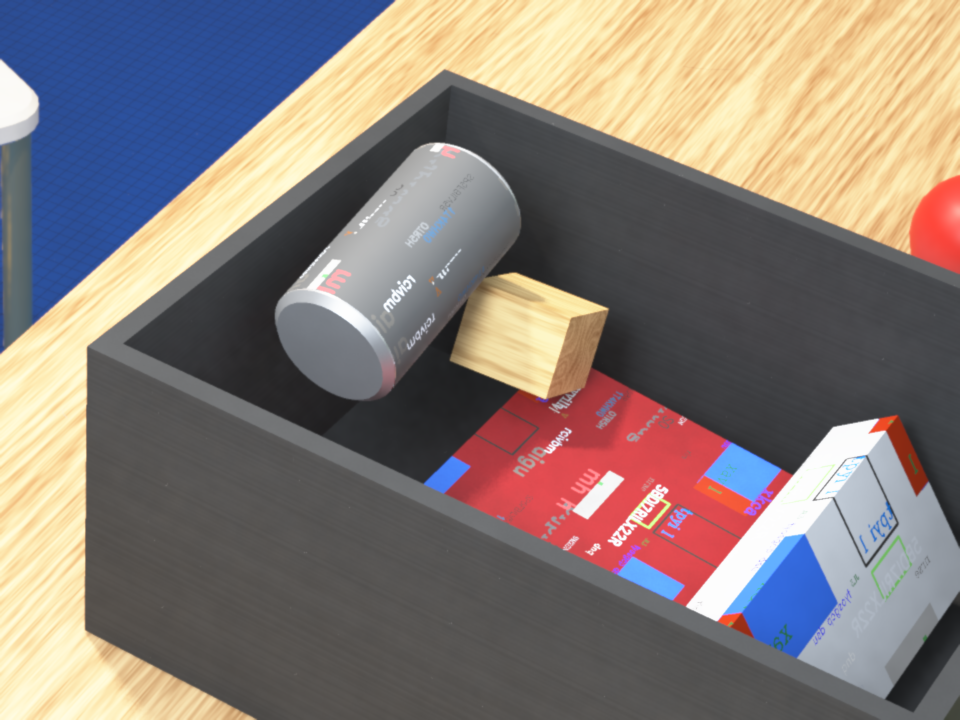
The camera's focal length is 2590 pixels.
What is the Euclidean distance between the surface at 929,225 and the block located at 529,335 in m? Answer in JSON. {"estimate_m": 0.34}
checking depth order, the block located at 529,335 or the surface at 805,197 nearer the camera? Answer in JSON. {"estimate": "block located at 529,335"}
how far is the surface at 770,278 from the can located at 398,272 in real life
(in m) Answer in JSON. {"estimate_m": 0.21}
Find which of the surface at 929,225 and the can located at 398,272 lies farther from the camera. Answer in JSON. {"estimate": "surface at 929,225"}
